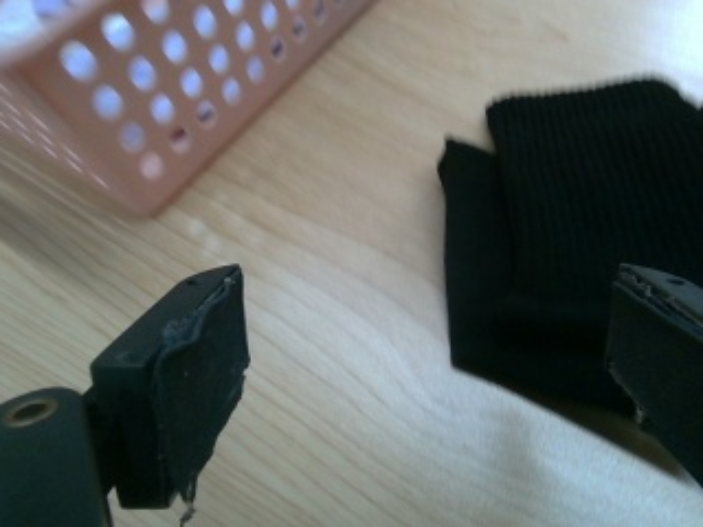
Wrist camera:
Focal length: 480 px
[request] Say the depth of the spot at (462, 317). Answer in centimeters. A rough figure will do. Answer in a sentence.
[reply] The distance between the lens and the spot at (462, 317) is 16cm.
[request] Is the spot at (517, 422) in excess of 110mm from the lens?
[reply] yes
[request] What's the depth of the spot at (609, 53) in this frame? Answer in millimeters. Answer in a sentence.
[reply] The estimated depth of the spot at (609, 53) from the camera is 218mm.
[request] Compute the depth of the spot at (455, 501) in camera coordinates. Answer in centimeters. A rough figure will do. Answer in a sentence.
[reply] The camera sees the spot at (455, 501) at a depth of 14cm.
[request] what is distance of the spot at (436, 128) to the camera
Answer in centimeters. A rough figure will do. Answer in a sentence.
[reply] Measured from the camera, the spot at (436, 128) is 21cm away.
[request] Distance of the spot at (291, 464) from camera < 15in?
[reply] yes
